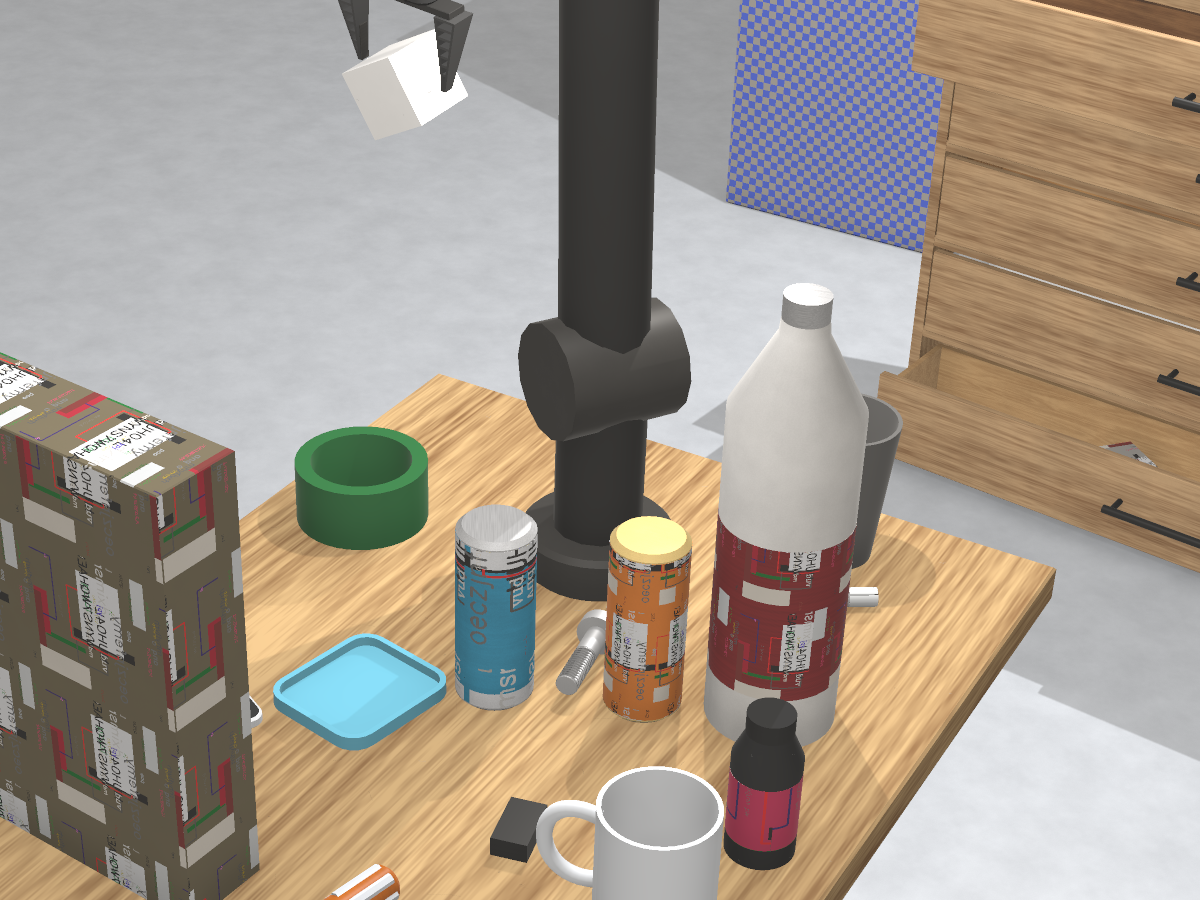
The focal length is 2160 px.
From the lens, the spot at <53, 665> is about 1.22 meters away.
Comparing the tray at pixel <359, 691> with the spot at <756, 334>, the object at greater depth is the spot at <756, 334>.
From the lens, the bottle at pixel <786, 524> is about 1.32 meters away.
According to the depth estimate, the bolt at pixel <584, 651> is 1.46 meters from the camera.
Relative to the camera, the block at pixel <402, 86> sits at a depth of 1.66 meters.
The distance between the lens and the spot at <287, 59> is 4.16 meters.
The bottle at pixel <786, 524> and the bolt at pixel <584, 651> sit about 0.21 meters from each other.
